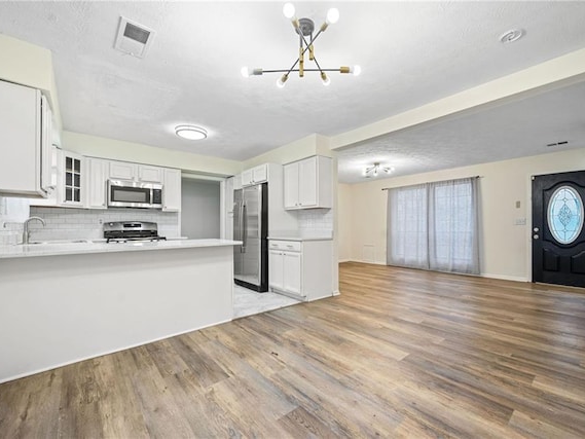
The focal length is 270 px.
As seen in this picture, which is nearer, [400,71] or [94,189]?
[400,71]

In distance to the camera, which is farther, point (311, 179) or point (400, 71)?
point (311, 179)

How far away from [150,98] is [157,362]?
2.67m

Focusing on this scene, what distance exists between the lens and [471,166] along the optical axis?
591cm

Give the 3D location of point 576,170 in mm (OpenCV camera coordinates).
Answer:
(5021, -876, 4532)

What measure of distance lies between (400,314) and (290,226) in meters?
2.33

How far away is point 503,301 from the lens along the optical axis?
3.70 metres

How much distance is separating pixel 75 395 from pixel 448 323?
329 centimetres

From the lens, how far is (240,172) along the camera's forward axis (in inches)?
234

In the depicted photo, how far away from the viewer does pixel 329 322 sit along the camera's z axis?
3.01 m

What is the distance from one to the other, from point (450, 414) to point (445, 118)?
280 cm

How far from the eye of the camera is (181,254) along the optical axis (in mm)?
2851

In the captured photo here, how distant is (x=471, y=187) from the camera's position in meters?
5.83

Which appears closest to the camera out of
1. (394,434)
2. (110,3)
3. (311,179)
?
(394,434)

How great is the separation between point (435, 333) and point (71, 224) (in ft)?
17.8

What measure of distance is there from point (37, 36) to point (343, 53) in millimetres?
2303

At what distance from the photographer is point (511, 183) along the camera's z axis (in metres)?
5.32

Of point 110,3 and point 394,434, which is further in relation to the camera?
point 110,3

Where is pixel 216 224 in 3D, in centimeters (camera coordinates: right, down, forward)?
(-210, 14, 776)

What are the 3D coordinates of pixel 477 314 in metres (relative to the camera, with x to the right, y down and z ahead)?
(2.26, 1.15, 3.20)

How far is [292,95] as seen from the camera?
2.90m

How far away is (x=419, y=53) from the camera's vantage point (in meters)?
2.17

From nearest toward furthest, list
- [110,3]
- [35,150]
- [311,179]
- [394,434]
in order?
[394,434], [110,3], [35,150], [311,179]
